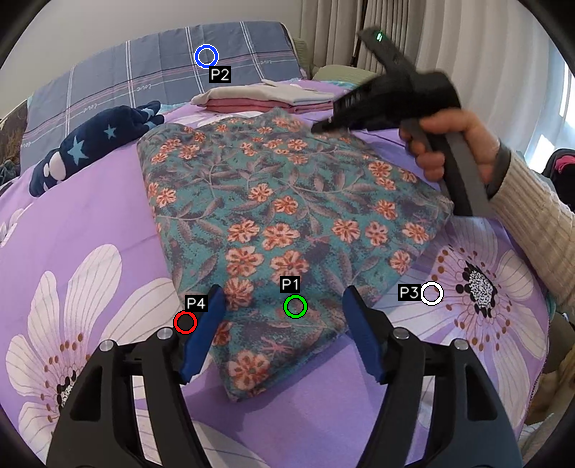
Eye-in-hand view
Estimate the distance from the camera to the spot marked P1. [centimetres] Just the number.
11.0

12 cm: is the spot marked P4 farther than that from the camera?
no

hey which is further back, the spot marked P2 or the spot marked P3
spot marked P2

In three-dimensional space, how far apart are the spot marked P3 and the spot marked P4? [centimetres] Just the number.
15.4

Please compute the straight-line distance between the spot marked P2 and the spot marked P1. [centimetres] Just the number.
114.0

